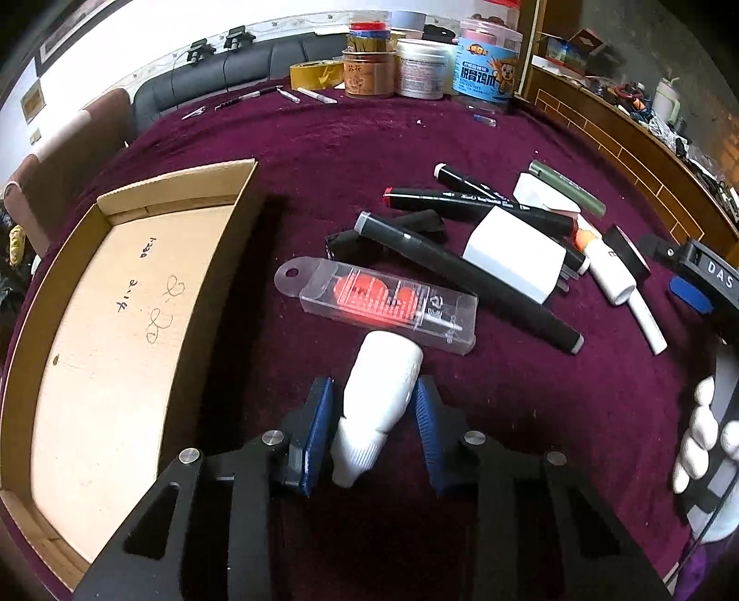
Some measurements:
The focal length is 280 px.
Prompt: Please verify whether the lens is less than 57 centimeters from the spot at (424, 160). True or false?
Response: true

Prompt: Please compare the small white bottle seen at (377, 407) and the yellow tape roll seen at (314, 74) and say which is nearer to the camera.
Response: The small white bottle.

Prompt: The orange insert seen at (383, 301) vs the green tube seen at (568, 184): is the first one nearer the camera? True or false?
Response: true

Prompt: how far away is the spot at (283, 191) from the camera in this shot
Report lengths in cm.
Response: 20.2 centimeters, roughly.

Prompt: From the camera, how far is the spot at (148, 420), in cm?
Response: Depth: 10.5 centimeters.

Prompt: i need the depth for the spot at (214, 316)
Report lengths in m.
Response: It's roughly 0.126 meters from the lens.

